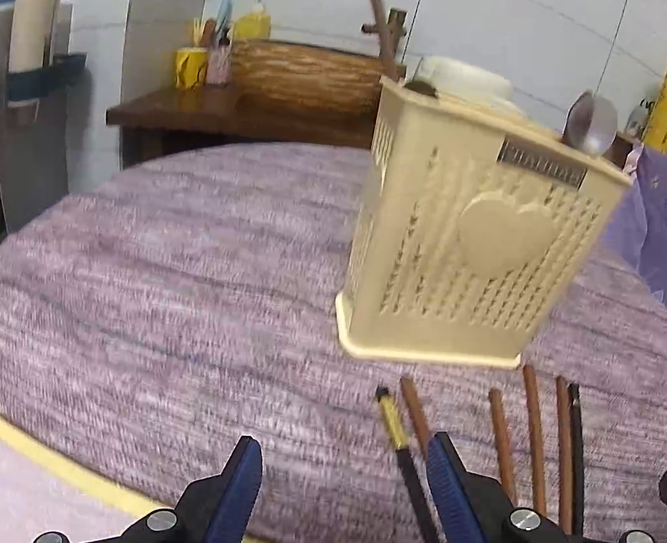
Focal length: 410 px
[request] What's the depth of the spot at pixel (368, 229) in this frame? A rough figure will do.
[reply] Roughly 22 cm from the viewpoint.
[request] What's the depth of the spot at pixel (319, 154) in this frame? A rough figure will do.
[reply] Roughly 55 cm from the viewpoint.
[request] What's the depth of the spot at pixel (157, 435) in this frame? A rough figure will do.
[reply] Roughly 17 cm from the viewpoint.
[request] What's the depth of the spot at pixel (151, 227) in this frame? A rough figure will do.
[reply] Roughly 32 cm from the viewpoint.
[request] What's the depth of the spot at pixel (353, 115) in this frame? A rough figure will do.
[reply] Roughly 78 cm from the viewpoint.
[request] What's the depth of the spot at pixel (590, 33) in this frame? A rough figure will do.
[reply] Roughly 88 cm from the viewpoint.
